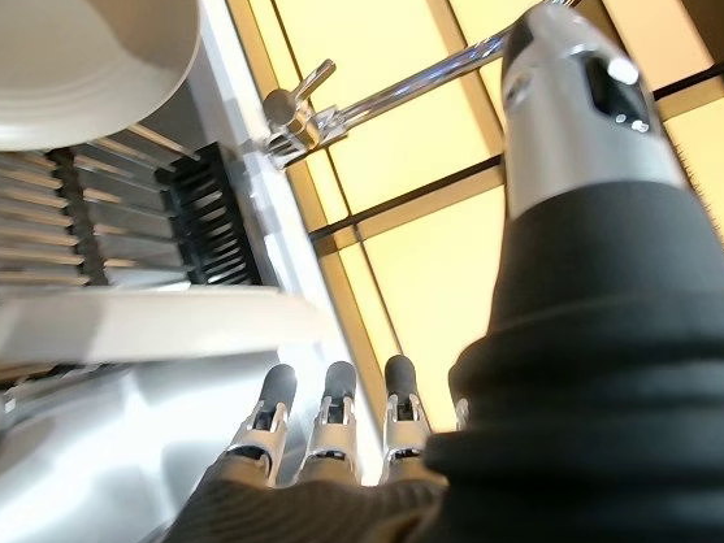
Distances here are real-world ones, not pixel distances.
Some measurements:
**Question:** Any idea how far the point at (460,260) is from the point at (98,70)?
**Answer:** 41.9 centimetres.

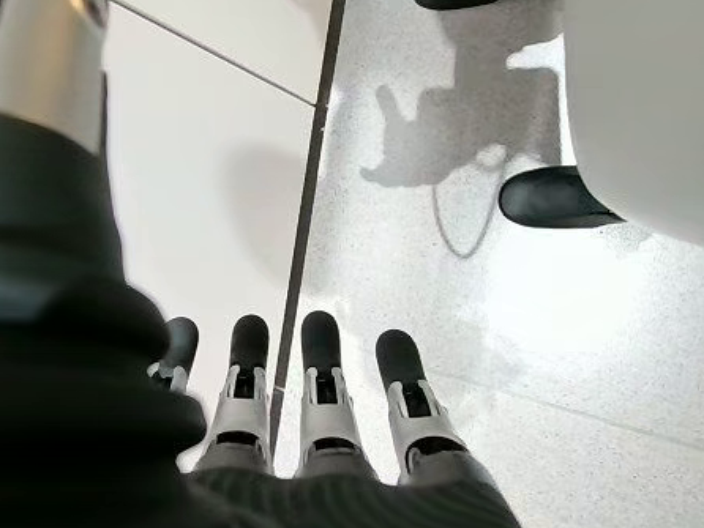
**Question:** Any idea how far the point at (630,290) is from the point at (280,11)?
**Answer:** 47.4 centimetres.

